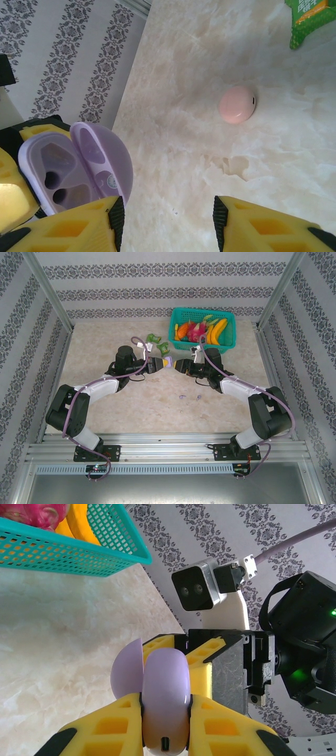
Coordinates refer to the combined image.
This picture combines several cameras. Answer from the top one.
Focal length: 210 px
[request] Determine the lateral and vertical displacement of the end effector required to align it with the pale purple case at (73, 168) in the end effector's frame.
[reply] Left by 0.047 m / up by 0.011 m
[request] Camera distance of the pink case at (236, 104)?
[reply] 0.253 m
[request] Which side of the fingers is the pink case at (236, 104) on, and how far over?
[reply] Right by 0.085 m
[request] The pale purple case at (73, 168) — depth?
[reply] 0.100 m
